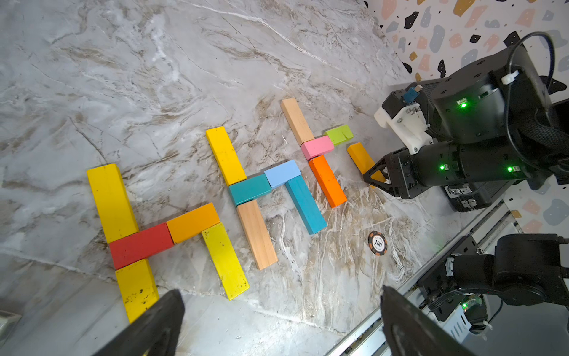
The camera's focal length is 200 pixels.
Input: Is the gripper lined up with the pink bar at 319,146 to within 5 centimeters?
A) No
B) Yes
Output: A
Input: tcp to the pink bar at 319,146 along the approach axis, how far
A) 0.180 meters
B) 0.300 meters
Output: B
